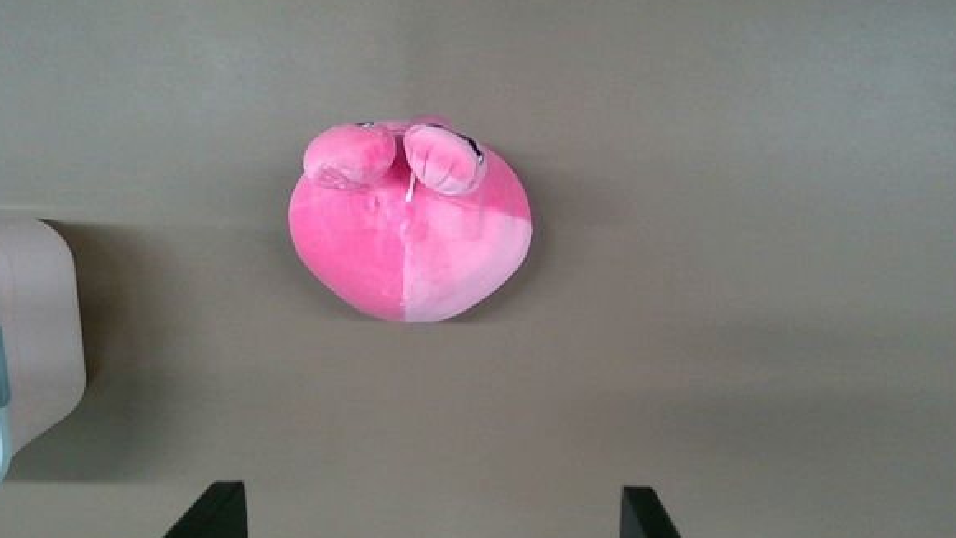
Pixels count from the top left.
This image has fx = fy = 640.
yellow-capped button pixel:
not in the image
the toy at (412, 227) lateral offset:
1.4 inches left
